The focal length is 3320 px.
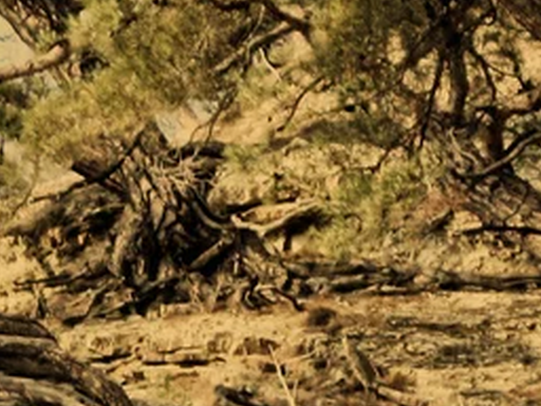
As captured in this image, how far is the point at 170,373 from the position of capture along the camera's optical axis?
35169 millimetres

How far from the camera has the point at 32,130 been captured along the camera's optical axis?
2932 cm

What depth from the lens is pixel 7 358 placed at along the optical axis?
2018 cm

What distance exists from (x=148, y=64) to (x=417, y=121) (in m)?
3.15

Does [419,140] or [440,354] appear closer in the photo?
[419,140]

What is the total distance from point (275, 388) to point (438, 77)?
639 cm

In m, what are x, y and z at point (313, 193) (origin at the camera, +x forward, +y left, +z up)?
(38.35, -0.50, 0.11)

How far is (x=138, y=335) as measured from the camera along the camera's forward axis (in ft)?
124

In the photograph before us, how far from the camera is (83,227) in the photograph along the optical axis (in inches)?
1800

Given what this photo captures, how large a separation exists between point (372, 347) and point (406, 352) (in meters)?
0.71

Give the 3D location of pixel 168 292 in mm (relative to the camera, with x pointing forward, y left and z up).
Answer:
(40562, 1252, -1096)

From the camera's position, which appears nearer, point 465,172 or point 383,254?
point 465,172

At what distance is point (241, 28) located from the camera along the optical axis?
91.4 ft

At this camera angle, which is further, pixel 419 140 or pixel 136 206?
pixel 136 206

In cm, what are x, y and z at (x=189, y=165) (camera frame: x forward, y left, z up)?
(3968, 97, 44)

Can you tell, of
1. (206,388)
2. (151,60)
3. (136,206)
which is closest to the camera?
(151,60)

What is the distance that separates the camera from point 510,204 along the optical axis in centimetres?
2995

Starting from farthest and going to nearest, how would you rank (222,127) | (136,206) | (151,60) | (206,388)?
(222,127), (136,206), (206,388), (151,60)

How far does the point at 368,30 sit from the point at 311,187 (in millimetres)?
13085

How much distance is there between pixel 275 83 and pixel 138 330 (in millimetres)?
9055

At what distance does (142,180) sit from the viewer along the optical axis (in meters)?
40.0

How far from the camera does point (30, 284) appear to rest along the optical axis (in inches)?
1712

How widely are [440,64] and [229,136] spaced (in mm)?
24126
